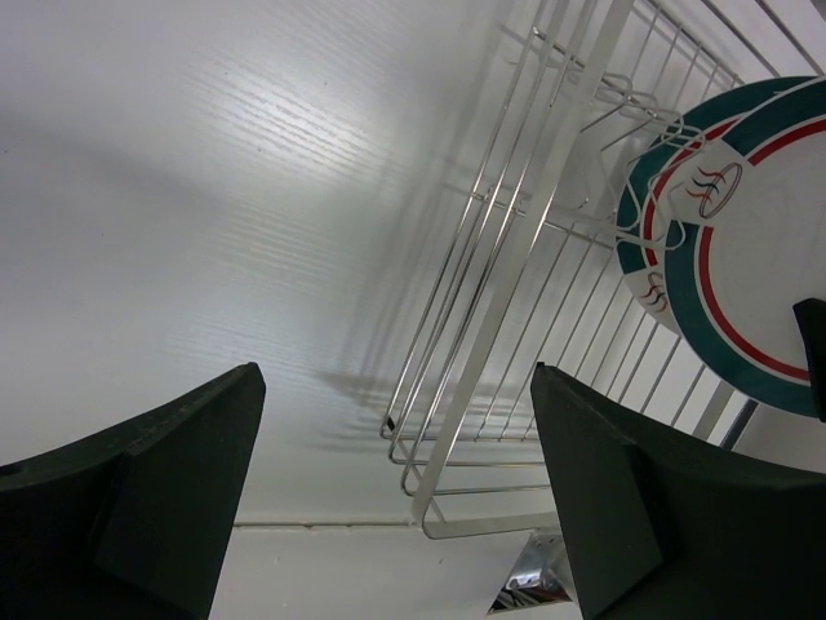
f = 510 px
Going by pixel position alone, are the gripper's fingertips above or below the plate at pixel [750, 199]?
In the image, the gripper's fingertips are below the plate at pixel [750, 199].
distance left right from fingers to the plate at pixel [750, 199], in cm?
Best guess: 23.6 centimeters to the right.
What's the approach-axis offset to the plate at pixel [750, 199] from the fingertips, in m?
Around 0.195 meters to go.
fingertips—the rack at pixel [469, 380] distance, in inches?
Close to 6.1 inches.
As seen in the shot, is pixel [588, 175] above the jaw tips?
Yes.
